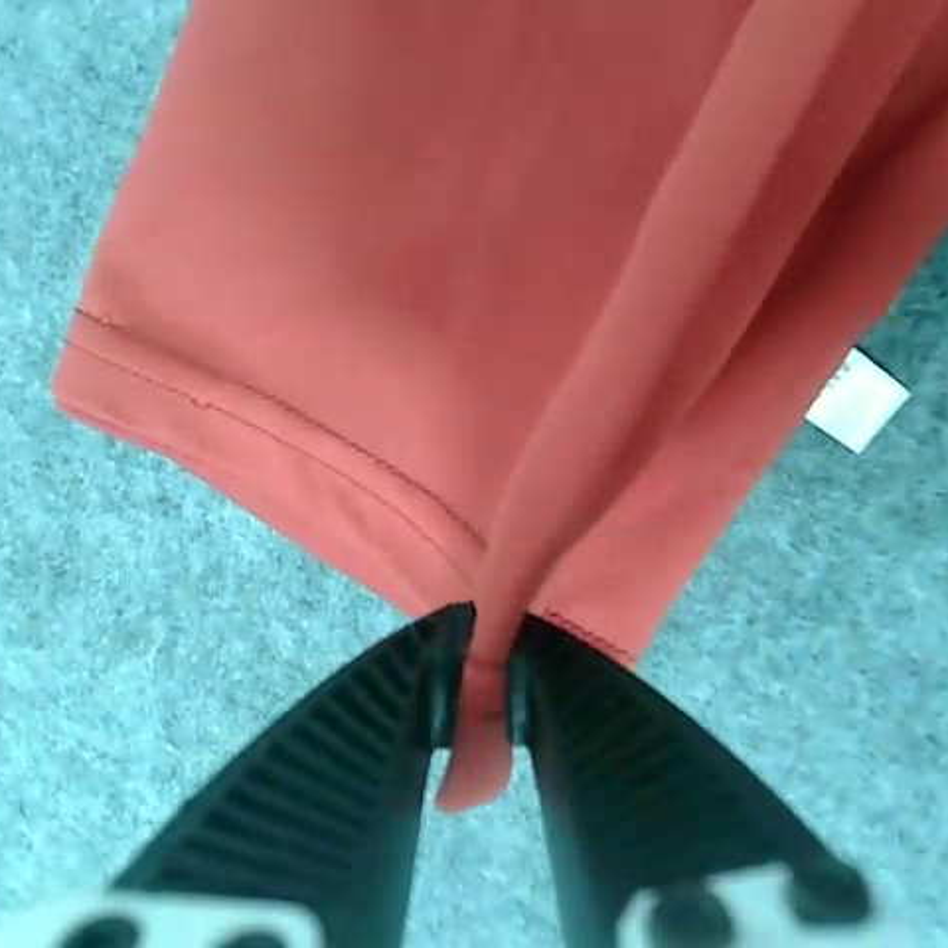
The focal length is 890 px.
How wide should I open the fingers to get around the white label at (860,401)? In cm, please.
1.3

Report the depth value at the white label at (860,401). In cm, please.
16.2

